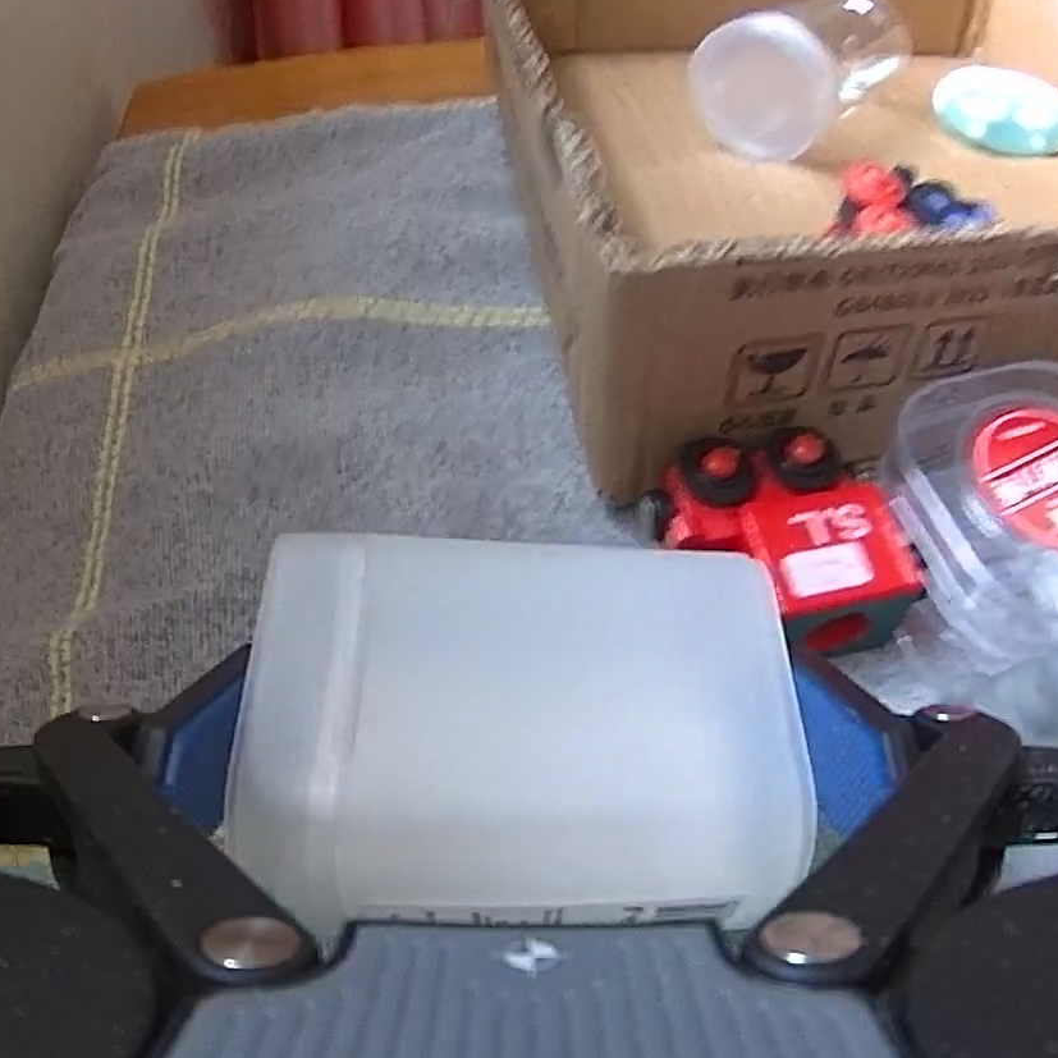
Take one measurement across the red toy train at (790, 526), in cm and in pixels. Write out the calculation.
Physical span ≈ 6.4 cm
Opposite edges: (680, 444), (907, 612)
Apparent span = sqrt((907 - 680)^2 + (612 - 444)^2) = 282 px
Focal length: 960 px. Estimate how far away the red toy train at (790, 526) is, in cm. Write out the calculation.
Depth = focal length * physical span / apparent span = 960 * 6.4 / 282 = 21.8 cm
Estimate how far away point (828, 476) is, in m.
0.21
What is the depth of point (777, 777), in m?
0.12
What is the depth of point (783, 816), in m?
0.11
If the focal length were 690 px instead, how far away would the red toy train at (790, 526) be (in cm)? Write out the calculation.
Depth = focal length * physical span / apparent span = 690 * 6.4 / 282 = 15.7 cm
